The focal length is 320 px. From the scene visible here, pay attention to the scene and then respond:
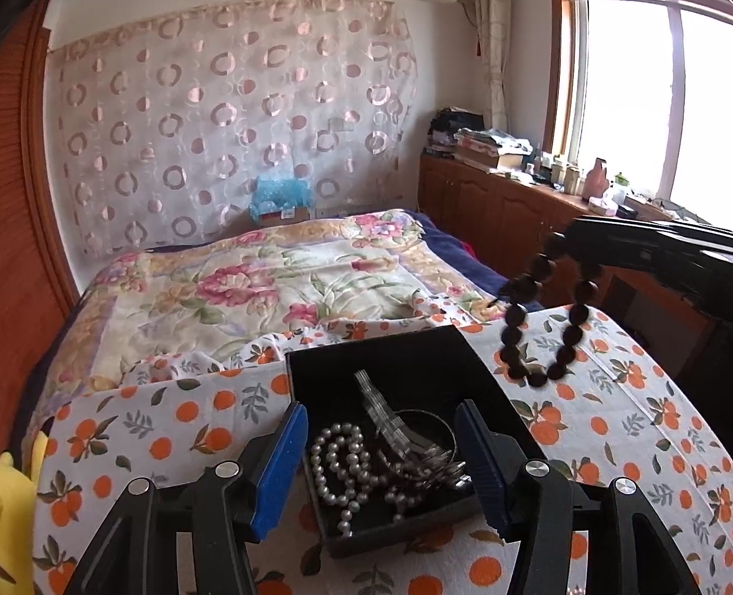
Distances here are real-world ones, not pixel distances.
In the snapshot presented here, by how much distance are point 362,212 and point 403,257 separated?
1.053 metres

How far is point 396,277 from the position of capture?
3.232 ft

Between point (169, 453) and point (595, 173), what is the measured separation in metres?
1.720

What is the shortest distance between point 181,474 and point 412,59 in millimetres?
2279

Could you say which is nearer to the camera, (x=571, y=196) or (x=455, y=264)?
(x=455, y=264)

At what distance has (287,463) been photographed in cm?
8.6

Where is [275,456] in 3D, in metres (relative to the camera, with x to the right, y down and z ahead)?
(-0.027, 0.045, 0.080)

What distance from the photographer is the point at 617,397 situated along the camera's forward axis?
237 millimetres

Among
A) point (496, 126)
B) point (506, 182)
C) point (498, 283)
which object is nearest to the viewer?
point (498, 283)

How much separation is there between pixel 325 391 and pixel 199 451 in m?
0.110

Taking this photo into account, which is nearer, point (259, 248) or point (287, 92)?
point (259, 248)

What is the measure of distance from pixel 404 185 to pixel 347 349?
207.1 centimetres

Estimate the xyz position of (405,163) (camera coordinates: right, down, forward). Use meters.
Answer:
(0.251, -0.912, 2.026)

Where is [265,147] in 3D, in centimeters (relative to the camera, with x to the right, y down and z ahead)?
(-60.3, -90.1, 169.2)

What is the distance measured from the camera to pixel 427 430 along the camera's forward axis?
213 millimetres

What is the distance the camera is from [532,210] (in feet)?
4.378

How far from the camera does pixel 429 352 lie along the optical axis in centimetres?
23.2

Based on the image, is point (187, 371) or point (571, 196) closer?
point (187, 371)

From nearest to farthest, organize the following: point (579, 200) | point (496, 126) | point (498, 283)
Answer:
point (498, 283) → point (579, 200) → point (496, 126)

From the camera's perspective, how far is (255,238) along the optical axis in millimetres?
1209

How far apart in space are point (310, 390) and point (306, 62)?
194.7cm

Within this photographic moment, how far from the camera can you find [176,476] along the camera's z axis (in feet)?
0.569

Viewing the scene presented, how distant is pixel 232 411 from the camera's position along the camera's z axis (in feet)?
0.750
